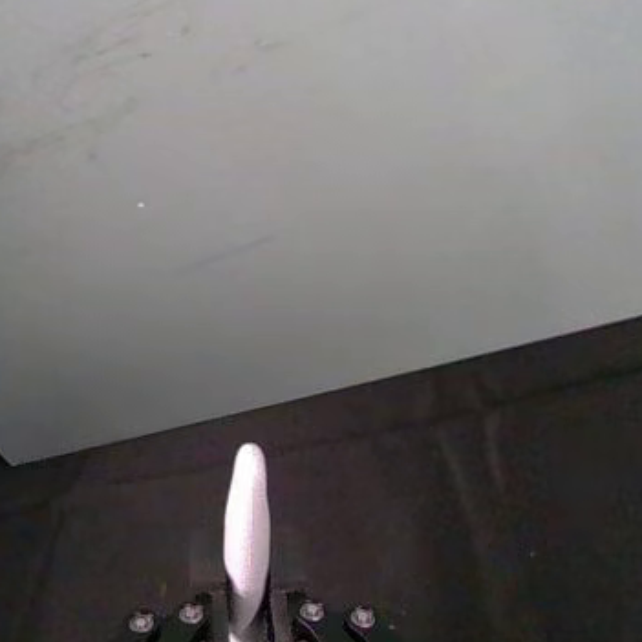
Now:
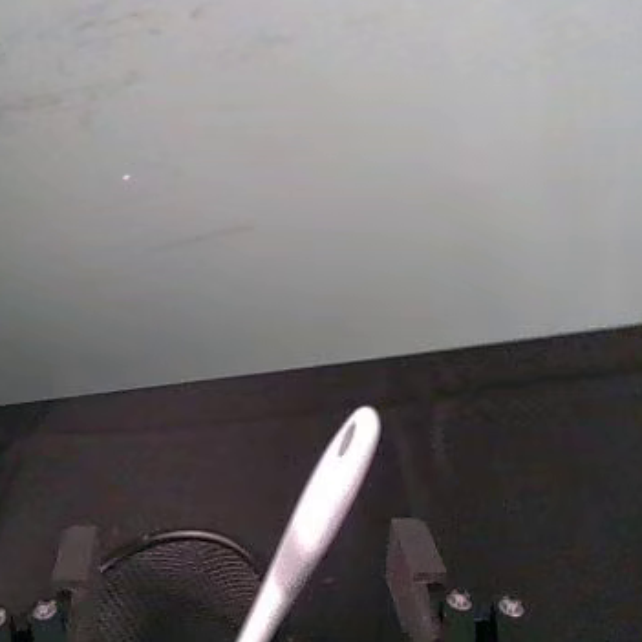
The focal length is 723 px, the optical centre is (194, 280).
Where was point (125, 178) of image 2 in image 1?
[140, 206]
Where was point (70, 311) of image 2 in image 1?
[106, 345]
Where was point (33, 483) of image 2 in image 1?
[79, 541]
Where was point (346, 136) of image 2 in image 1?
[359, 131]
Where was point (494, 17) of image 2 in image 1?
out of view
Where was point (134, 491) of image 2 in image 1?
[180, 540]
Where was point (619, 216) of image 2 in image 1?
out of view
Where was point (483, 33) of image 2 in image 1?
[488, 5]
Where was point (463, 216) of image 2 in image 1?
[494, 196]
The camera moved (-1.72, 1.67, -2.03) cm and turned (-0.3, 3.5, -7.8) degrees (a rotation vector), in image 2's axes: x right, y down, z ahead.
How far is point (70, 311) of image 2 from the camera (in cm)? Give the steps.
In image 1: (106, 345)
Lens distortion: small
Without the rotation = (106, 345) rotated by (0.3, -3.5, 7.8) degrees = (53, 326)
Shift in x = 53 - 70 = -17 px
Pixels from centre = 53 - 194 = -141 px
Depth = (focal length * move right - pixels from centre * move ahead) / shift = (723 * (-1.72) - (-141) * (-2.03)) / (-17) = (-1243.56 - 286.23) / (-17) = -1529.79 / (-17) = 90.0 cm
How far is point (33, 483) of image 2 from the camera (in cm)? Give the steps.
In image 1: (79, 541)
Lens distortion: small
Without the rotation = (79, 541) rotated by (0.3, -3.5, 7.8) degrees = (-1, 519)
Shift in y = 519 - 483 = 36 px
Pixels from centre = 519 - 280 = 239 px
Depth = (focal length * move down - pixels from centre * move ahead) / shift = (723 * 1.67 - 239 * (-2.03)) / 36 = (1207.41 - (-485.17)) / 36 = 1692.58 / 36 = 47.0 cm
